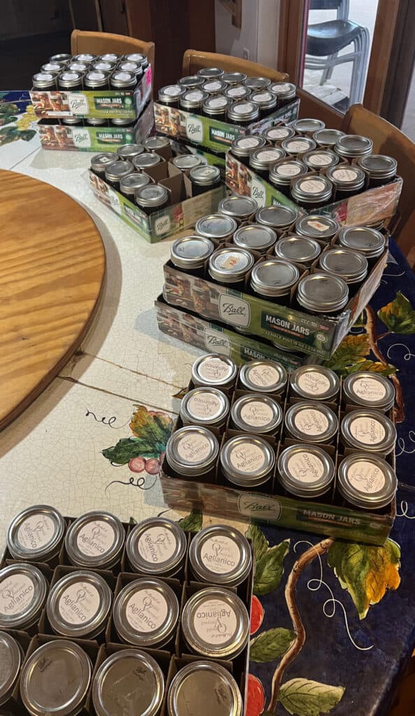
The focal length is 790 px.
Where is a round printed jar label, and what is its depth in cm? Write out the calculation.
Position in the image: (215, 621)
Opposite edges: (205, 600), (225, 643)
Span in pixels = √((225 - 205)² + (643 - 600)²) = 47 px
Physical span ≈ 5.0 cm
Depth = focal length × physical span / span in pixels = 790 × 5.0 / 47 = 84.0 cm
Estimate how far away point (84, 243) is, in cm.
147.6
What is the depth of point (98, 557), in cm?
91.8
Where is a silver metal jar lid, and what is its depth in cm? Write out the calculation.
Position in the image: (146, 613)
Opposite edges: (140, 646), (152, 577)
Span in pixels = √((152 - 140)² + (646 - 577)²) = 70 px
Physical span ≈ 7.6 cm
Depth = focal length × physical span / span in pixels = 790 × 7.6 / 70 = 85.8 cm
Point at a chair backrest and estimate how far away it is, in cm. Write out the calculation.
Position in the image: (228, 64)
Opposite edges: (183, 58), (288, 75)
Span in pixels = √((288 - 183)² + (75 - 58)²) = 106 px
Physical span ≈ 26.9 cm
Depth = focal length × physical span / span in pixels = 790 × 26.9 / 106 = 200.5 cm
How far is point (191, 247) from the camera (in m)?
1.22
